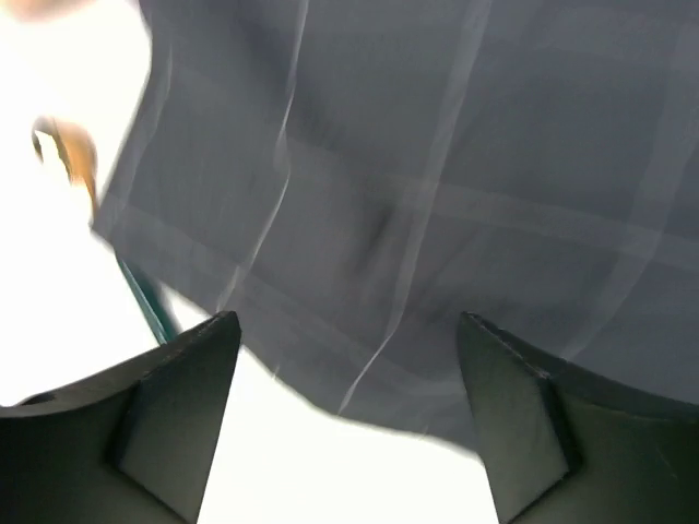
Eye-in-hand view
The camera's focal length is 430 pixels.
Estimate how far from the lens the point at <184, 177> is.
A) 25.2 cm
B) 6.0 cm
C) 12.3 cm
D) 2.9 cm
A

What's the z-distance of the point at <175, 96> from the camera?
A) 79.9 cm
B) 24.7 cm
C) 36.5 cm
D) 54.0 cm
B

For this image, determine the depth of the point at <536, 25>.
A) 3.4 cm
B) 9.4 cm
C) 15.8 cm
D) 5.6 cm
C

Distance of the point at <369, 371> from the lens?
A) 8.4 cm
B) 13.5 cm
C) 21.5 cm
C

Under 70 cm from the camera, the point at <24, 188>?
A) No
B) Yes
B

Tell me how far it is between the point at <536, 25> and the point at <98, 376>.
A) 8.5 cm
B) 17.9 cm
B

